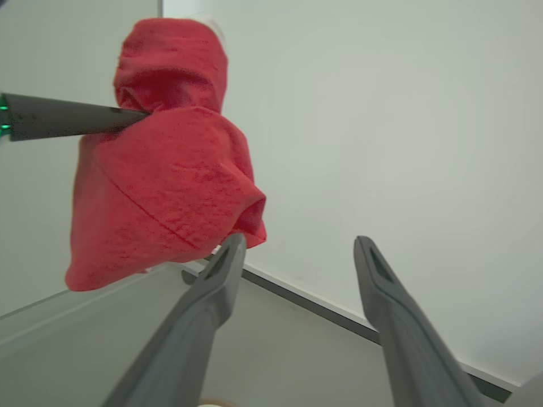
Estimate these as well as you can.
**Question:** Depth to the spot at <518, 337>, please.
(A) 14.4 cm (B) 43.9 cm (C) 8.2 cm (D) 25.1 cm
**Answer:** B

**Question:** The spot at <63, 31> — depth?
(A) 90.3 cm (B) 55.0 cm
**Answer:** B

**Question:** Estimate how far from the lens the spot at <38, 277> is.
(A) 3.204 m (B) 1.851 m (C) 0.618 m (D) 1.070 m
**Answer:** C

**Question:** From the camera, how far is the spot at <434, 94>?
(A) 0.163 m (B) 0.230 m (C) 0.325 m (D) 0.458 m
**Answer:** D

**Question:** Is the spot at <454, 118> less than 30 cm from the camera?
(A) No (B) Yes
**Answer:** A

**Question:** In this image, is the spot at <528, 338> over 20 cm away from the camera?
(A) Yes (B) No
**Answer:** A

